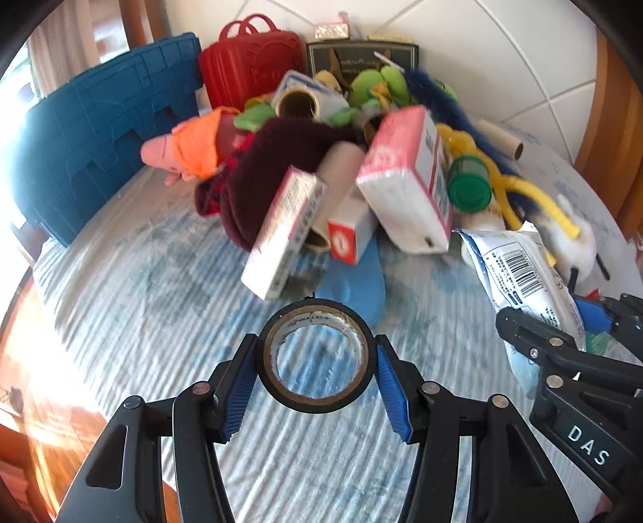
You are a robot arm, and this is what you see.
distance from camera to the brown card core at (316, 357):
0.167 meters
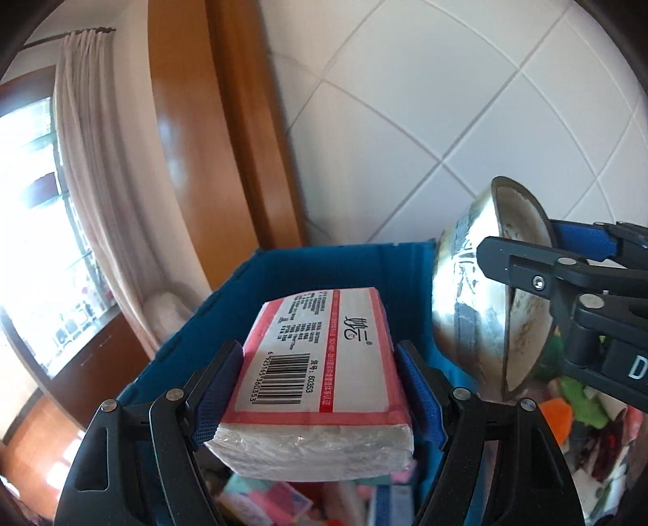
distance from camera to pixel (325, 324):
0.128 meters
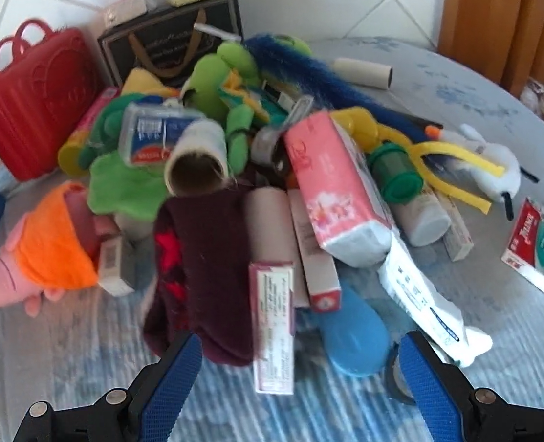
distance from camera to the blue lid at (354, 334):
0.220 meters
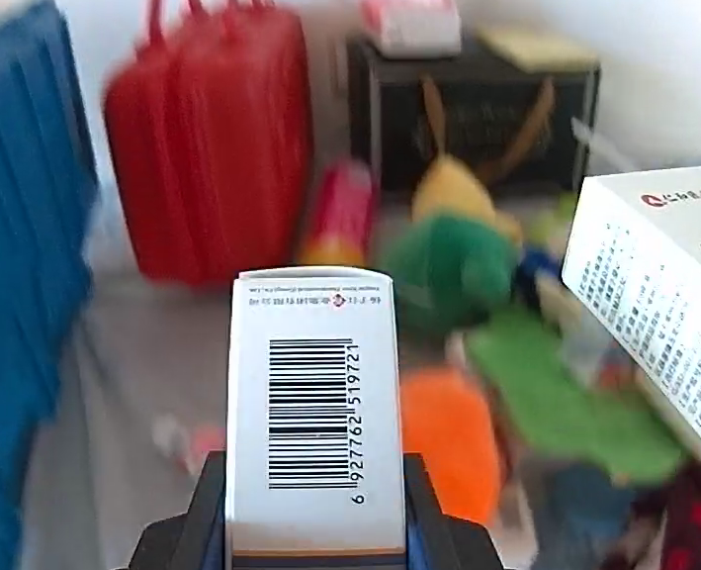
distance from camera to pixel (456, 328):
0.470 meters
